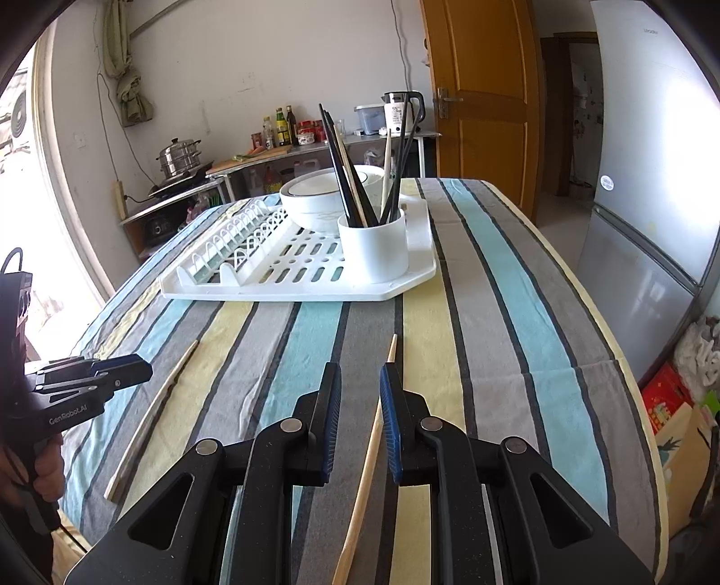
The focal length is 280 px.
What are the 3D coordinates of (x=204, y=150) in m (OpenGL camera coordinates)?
(-1.005, 0.998, -1.419)

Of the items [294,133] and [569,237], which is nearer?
[294,133]

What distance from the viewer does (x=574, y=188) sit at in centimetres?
229.2

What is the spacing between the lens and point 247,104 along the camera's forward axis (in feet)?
4.258

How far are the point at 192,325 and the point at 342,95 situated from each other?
1690 mm

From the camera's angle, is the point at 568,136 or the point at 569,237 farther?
the point at 568,136

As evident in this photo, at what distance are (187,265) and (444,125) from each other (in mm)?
1448

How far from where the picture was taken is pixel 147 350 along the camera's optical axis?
25.6 centimetres

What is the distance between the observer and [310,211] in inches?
13.18

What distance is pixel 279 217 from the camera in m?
0.437

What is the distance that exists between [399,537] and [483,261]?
0.968 ft

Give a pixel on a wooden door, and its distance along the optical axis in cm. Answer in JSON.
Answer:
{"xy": [486, 94], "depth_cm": 111.2}

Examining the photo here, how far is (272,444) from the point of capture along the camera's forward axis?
0.223 ft

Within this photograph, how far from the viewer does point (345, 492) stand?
5.51 inches

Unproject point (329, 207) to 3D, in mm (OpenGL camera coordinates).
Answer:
(-35, 117, -327)

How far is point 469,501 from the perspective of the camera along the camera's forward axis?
4.8cm

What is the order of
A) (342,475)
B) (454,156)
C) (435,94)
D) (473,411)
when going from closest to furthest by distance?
(342,475) < (473,411) < (435,94) < (454,156)

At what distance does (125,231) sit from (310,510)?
5.876ft
